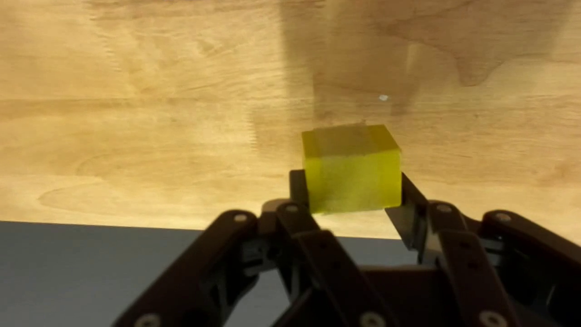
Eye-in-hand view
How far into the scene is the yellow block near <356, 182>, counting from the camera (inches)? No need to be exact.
6 inches
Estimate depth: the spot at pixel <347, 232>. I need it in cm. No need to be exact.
30 centimeters
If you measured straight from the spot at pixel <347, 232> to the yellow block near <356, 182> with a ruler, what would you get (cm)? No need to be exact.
17 centimeters
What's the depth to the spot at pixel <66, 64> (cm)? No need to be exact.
22 centimeters
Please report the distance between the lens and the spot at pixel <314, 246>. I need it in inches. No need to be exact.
4 inches
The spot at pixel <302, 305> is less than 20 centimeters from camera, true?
Yes
